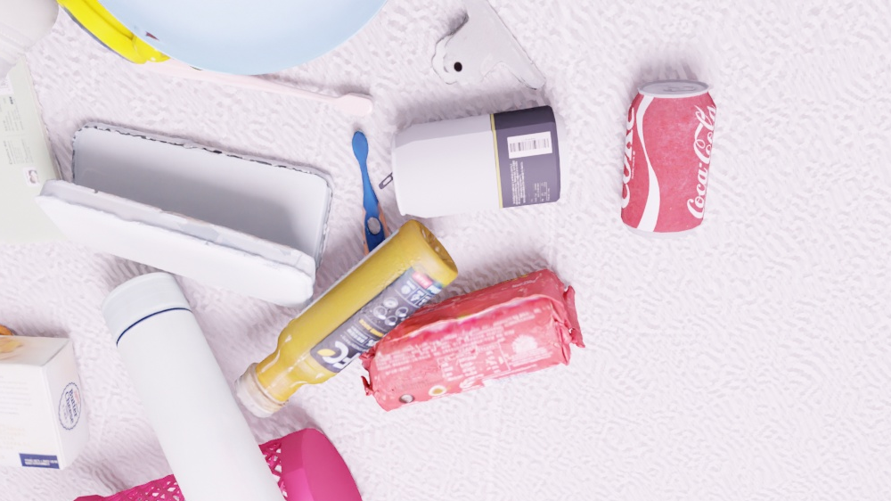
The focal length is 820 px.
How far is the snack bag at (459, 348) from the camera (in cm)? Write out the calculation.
Edges: (363, 367), (576, 309)
Physical size across the line of sight ≈ 16.7 cm
Apparent size = √((576 − 363)² + (367 − 309)²) = 221 px
Depth = focal length × physical size ÷ apparent size = 820 × 16.7 ÷ 221 = 62.0 cm
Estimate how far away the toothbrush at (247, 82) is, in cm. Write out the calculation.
Edges: (140, 65), (373, 108)
Physical size across the line of sight ≈ 16.7 cm
Apparent size = √((373 − 140)² + (108 − 65)²) = 237 px
Depth = focal length × physical size ÷ apparent size = 820 × 16.7 ÷ 237 = 57.8 cm
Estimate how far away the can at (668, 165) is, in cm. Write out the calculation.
Edges: (674, 80), (661, 232)
Physical size across the line of sight ≈ 10.3 cm
Apparent size = √((674 − 661)² + (232 − 80)²) = 153 px
Depth = focal length × physical size ÷ apparent size = 820 × 10.3 ÷ 153 = 55.2 cm
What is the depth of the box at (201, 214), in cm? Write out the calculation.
Edges: (46, 182), (324, 244)
Physical size across the line of sight ≈ 21.6 cm
Apparent size = √((324 − 46)² + (244 − 182)²) = 285 px
Depth = focal length × physical size ÷ apparent size = 820 × 21.6 ÷ 285 = 62.1 cm
